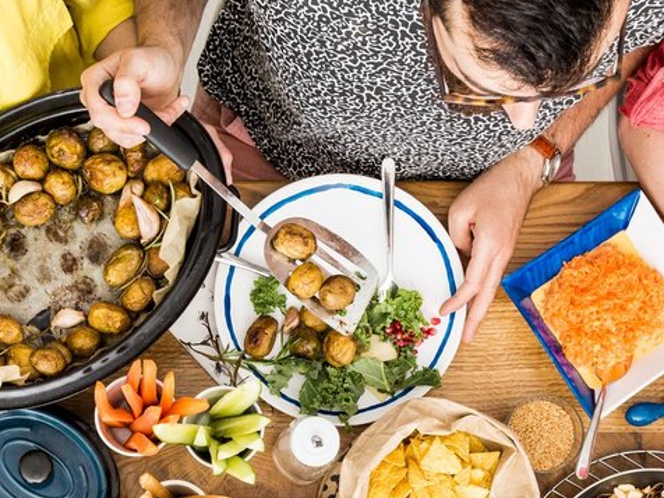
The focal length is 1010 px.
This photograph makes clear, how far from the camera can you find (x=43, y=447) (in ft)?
4.75

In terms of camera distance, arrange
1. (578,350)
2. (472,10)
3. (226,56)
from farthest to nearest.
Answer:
1. (226,56)
2. (578,350)
3. (472,10)

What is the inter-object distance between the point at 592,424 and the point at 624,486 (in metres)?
0.12

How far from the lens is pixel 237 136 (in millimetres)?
2163

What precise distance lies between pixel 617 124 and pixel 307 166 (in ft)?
1.82

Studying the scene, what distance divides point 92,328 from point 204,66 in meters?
0.76

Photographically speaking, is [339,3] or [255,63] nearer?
[339,3]

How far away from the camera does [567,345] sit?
1.62m

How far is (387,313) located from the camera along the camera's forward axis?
5.10ft

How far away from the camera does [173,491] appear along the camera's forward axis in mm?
1502

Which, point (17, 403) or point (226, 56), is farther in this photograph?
point (226, 56)

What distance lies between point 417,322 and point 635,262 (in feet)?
1.17

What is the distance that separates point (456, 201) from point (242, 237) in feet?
1.14

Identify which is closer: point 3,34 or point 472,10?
point 472,10

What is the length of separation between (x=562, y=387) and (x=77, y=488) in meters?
0.78

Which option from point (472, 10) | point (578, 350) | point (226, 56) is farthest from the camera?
point (226, 56)

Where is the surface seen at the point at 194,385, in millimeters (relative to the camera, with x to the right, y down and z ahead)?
(-221, 217, 1590)

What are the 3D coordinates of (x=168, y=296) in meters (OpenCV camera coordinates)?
(-0.23, 0.07, 1.41)

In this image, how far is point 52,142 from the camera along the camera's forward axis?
4.77ft

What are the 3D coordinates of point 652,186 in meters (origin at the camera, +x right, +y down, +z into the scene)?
(0.50, -0.10, 1.73)

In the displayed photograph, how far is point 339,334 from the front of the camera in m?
1.52

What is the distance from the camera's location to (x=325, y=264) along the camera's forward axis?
1.56 m

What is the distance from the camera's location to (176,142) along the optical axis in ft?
4.61
